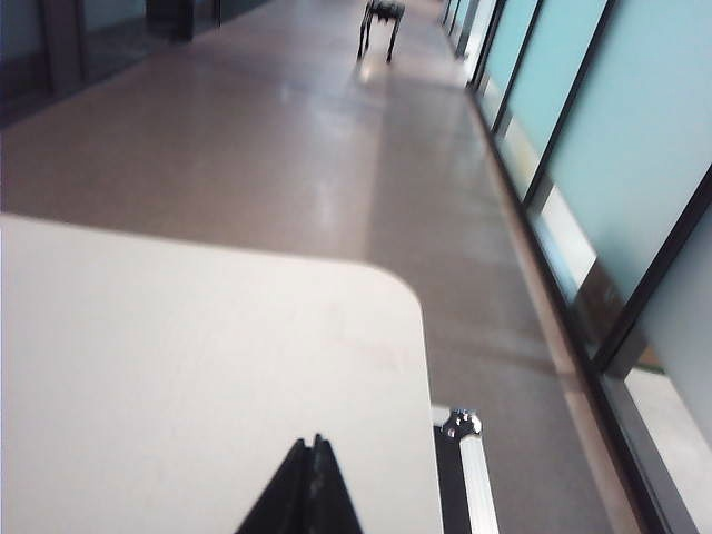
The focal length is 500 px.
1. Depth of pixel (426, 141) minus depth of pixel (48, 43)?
2.2 feet
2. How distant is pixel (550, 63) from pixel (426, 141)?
2.6 feet
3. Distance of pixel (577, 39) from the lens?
7.9 feet
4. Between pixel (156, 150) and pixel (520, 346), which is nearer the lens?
pixel (520, 346)
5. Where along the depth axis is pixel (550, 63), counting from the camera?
8.9 feet
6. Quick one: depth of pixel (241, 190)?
6.9 feet
